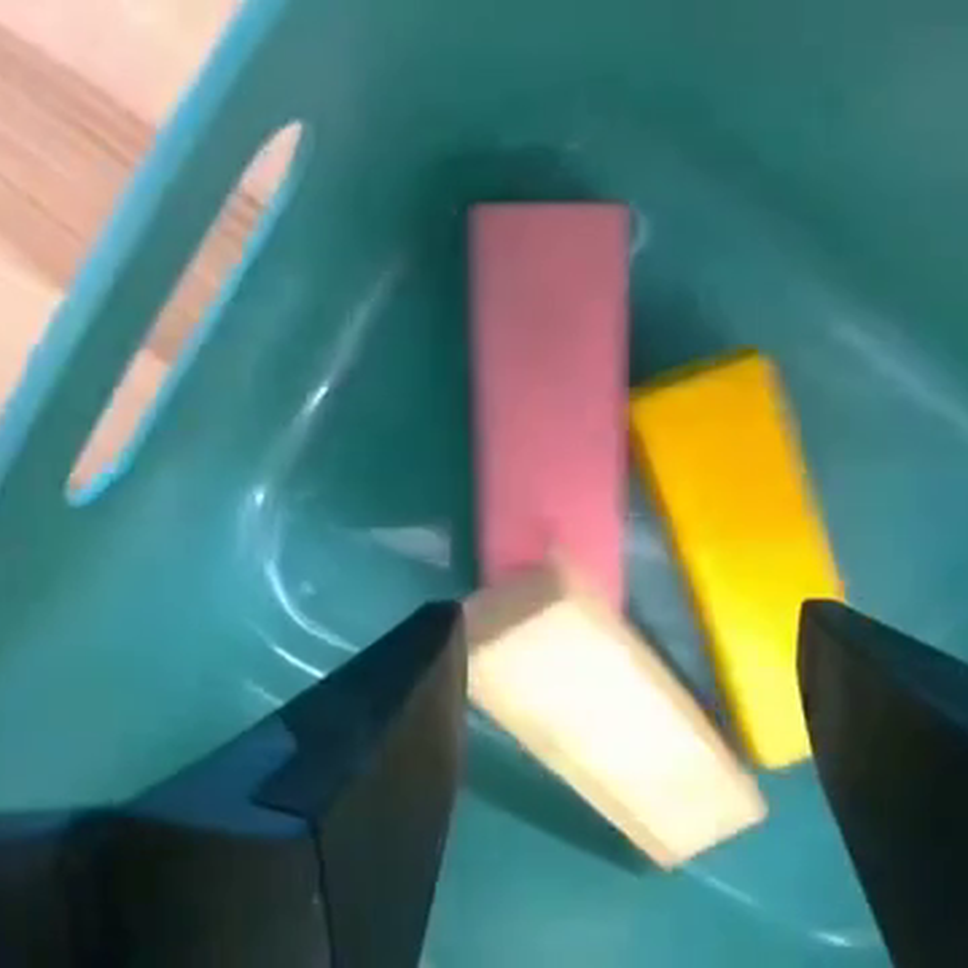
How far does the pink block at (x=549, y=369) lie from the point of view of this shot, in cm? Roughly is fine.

13 cm

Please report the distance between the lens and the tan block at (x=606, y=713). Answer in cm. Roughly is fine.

14 cm

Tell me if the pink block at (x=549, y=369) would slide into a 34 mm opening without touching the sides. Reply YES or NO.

YES

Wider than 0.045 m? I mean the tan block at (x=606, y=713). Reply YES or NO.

NO

